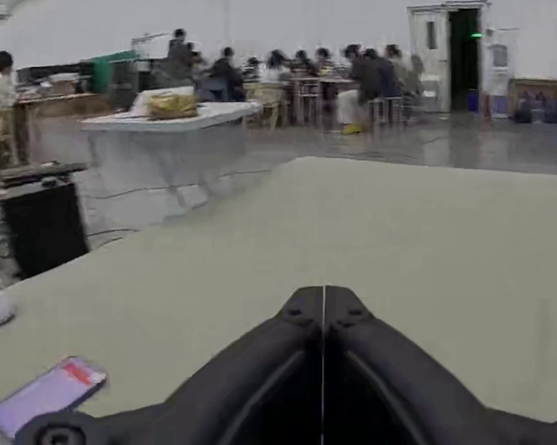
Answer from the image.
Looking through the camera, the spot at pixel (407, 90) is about 5.382 m away.
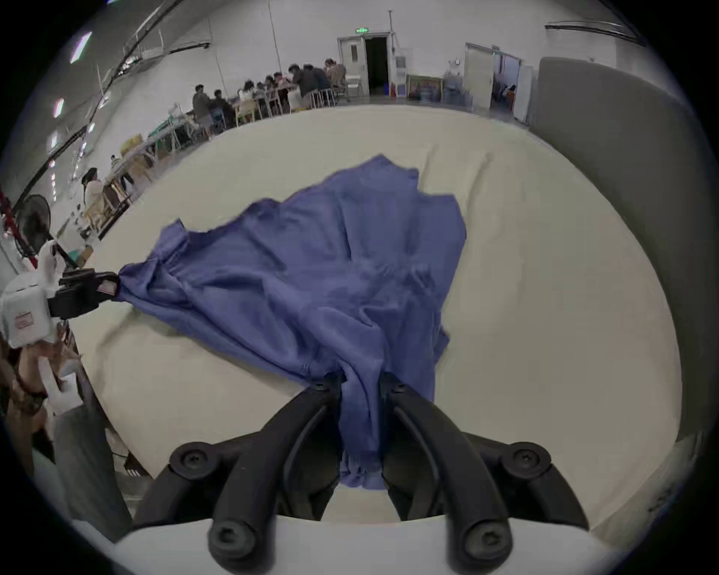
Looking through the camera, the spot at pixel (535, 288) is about 0.180 m away.
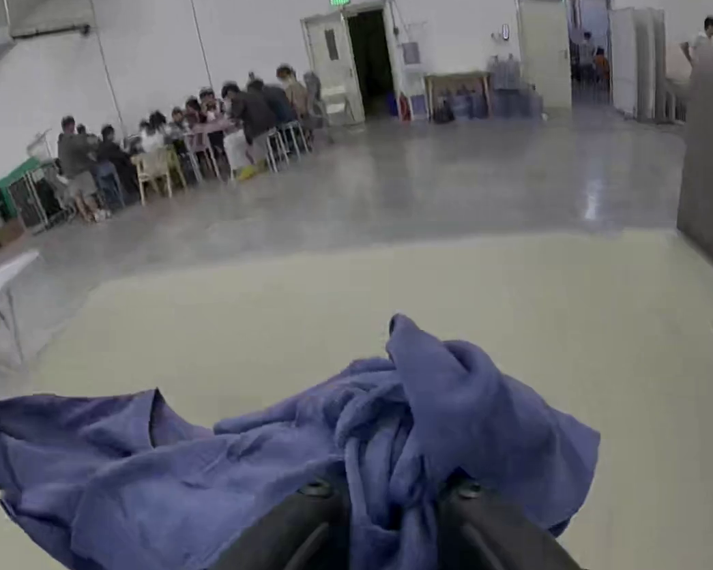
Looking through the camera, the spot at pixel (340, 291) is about 0.917 m away.
